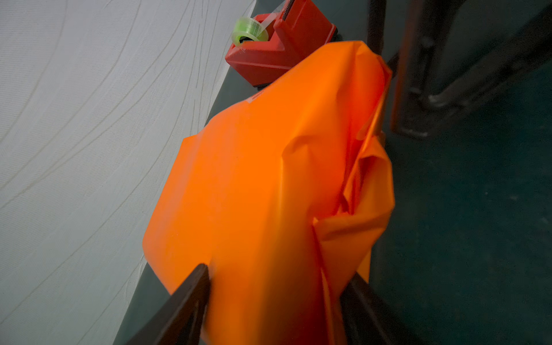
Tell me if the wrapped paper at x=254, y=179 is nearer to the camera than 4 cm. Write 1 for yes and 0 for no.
0
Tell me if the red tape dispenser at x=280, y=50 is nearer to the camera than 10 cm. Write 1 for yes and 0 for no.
0
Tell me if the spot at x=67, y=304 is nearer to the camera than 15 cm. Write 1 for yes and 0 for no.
0
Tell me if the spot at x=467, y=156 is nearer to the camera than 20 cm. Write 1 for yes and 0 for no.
1
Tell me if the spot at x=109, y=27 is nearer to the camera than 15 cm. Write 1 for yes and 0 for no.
0
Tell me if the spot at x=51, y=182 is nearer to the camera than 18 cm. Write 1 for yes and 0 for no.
0
